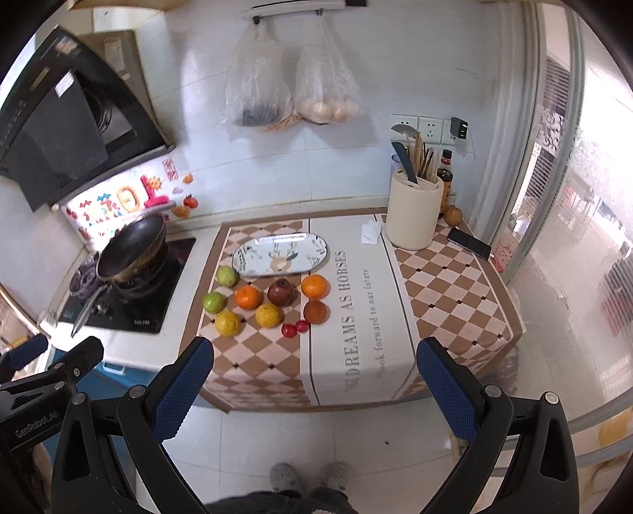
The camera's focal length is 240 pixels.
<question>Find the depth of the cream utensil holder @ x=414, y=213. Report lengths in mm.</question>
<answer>roughly 611 millimetres</answer>
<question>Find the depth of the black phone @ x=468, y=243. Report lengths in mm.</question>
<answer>roughly 688 millimetres</answer>
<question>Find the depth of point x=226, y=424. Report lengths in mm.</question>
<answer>roughly 1055 millimetres</answer>
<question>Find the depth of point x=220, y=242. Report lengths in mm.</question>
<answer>roughly 813 millimetres</answer>
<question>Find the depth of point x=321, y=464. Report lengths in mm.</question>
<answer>roughly 898 millimetres</answer>
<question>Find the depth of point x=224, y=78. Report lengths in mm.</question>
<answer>roughly 505 millimetres</answer>
